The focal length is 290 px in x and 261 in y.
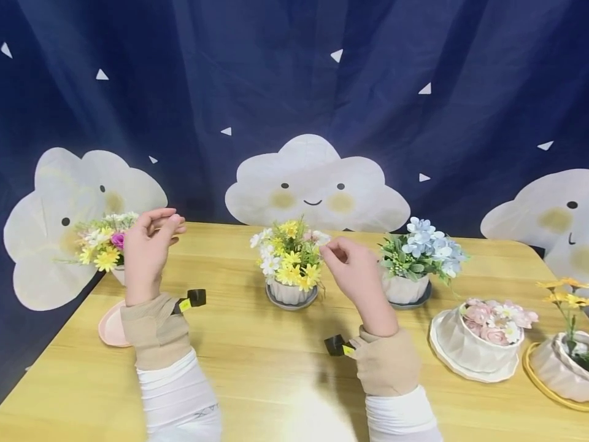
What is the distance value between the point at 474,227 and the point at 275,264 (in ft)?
1.74

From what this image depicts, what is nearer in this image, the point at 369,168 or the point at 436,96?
the point at 436,96

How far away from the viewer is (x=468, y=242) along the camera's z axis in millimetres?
735

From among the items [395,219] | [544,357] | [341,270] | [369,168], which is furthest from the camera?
[395,219]

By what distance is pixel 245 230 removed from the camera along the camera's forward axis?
789 mm

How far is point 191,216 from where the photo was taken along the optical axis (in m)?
0.81

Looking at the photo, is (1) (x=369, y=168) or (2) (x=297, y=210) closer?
(1) (x=369, y=168)

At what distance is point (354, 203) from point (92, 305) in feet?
2.05

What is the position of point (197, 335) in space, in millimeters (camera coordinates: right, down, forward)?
(-183, 240, 537)

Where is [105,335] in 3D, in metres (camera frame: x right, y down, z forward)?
(-0.344, 0.232, 0.516)

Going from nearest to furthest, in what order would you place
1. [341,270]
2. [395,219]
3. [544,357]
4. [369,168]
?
[341,270] < [544,357] < [369,168] < [395,219]

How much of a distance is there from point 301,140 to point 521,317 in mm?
507

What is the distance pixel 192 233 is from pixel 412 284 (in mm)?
574

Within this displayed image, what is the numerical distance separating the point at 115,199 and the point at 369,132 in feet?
2.01

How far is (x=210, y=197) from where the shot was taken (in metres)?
0.74

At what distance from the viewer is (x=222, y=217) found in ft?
2.59

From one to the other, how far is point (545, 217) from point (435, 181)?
0.27 meters

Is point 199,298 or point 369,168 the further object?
point 369,168

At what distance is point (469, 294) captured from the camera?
1.975ft

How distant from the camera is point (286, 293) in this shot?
55.8 centimetres

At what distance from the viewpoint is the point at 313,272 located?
1.589 ft

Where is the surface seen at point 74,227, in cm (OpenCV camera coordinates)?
(-43.9, 1.5, 56.4)

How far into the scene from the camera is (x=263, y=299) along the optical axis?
591 millimetres
